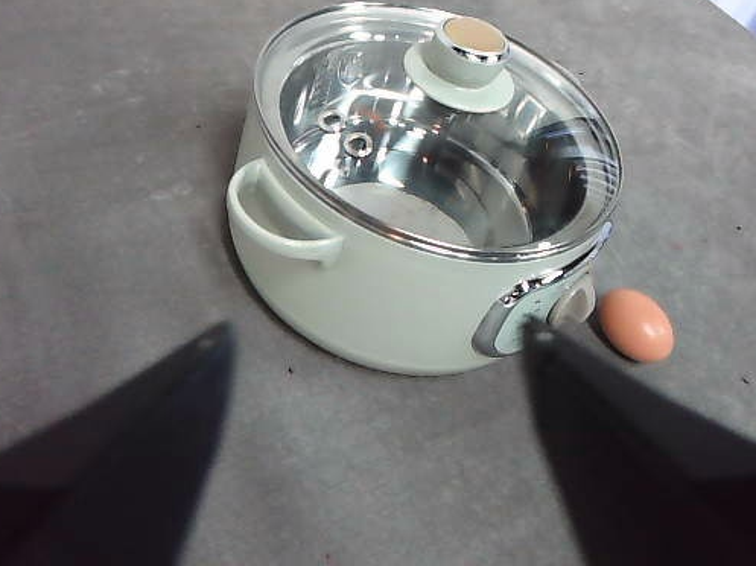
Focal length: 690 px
In this wrist-camera shot, is the lid to the right or the left of the egg? Format: JSON Answer: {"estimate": "left"}
Seen in this image, does the gripper lie right or left of the pot near <425, 184>? Format: JSON Answer: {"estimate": "left"}
Quick one: in the image, is the pot near <425, 184> down or up from the egg? Format: JSON Answer: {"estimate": "up"}
Which is it in the photo: is the egg up or down from the lid? Format: JSON Answer: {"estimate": "down"}
Say the robot moves its gripper 50 cm forward in the direction it's pointing. Would the fingertips end up past where they'd be level with the pot near <425, 184>? Format: JSON Answer: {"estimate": true}
